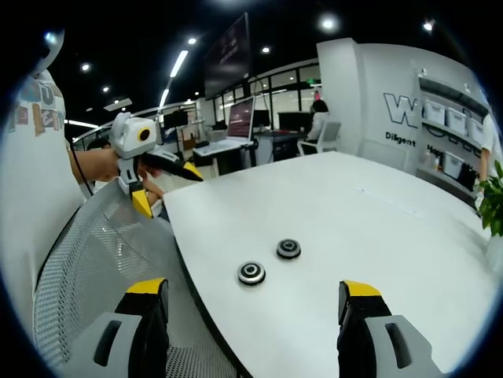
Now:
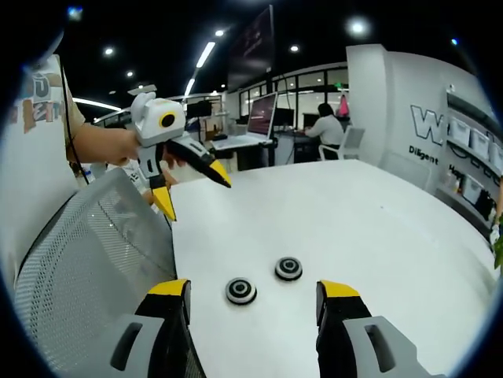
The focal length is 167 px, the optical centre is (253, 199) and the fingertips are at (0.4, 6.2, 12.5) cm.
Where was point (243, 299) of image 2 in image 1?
[254, 279]
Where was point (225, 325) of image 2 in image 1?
[241, 306]
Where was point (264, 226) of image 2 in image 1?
[258, 217]
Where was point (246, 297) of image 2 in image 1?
[257, 277]
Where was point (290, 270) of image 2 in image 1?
[290, 249]
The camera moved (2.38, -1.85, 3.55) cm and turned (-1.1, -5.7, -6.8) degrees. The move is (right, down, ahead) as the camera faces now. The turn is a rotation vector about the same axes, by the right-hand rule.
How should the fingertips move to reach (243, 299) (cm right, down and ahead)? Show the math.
Match in image 1: (254, 279)
Lens distortion: too large to triangulate
Estimated depth ~ 19.2 cm
Right of the camera ~ -1.4 cm
Down from the camera ~ 13.1 cm
From the fingertips = (right, down, depth) - fingertips = (-1.4, 13.1, 19.2) - (0.4, 6.2, 12.5) = (-1.8, 6.9, 6.7) cm
Between the fingers? no
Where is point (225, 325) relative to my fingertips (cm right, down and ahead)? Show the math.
Match in image 1: (241, 306)
Lens distortion: too large to triangulate
Estimated depth ~ 17.0 cm
Right of the camera ~ -3.7 cm
Down from the camera ~ 16.3 cm
From the fingertips = (right, down, depth) - fingertips = (-3.7, 16.3, 17.0) - (0.4, 6.2, 12.5) = (-4.1, 10.1, 4.5) cm
Between the fingers? no
